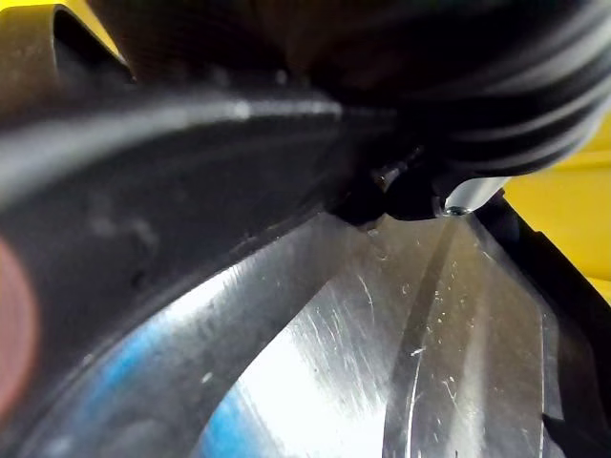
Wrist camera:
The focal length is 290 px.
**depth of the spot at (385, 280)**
It's 103 millimeters away.

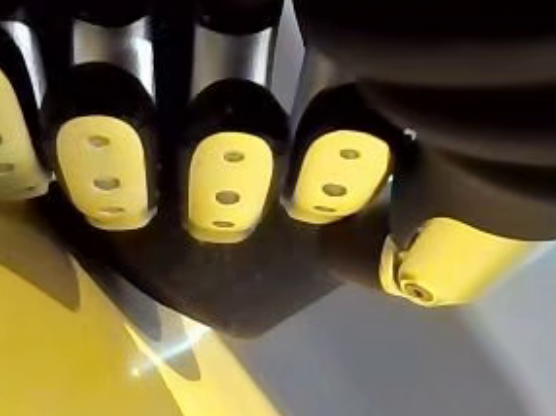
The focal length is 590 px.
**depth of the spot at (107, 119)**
It's 87 millimeters away.

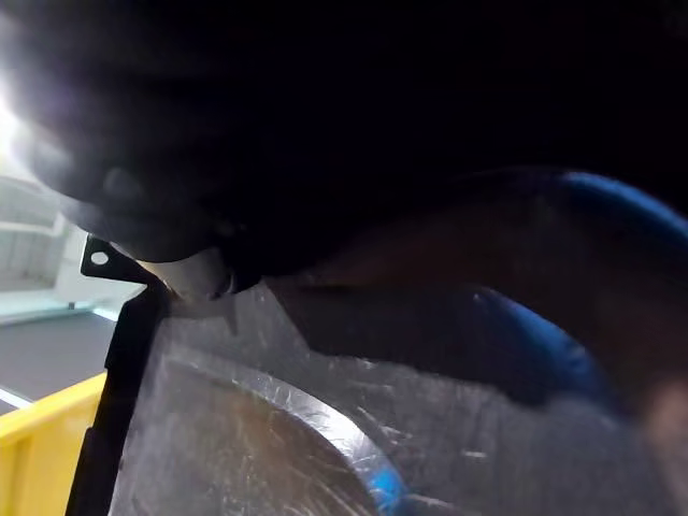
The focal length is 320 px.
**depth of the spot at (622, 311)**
It's 72 millimeters away.

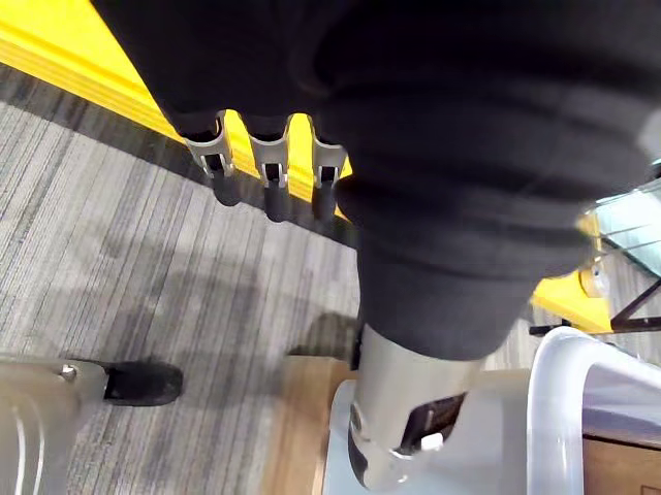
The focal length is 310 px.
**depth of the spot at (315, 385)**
It's 575 millimeters away.

